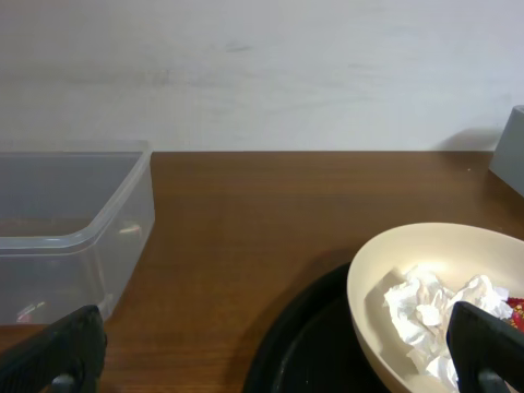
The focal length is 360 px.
The shallow black tray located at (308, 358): lateral and vertical shift needed to align the TCP in mm? Just the number. Count left and down as positive.
[-23, 159]
Relative to where the hand is now, is the tissue left or right?
right
What is the remaining forward travel for the fingers to reach the tissue in mm? Just the number.
149
What's the range from the camera to the shallow black tray in mm? Just the number.
272
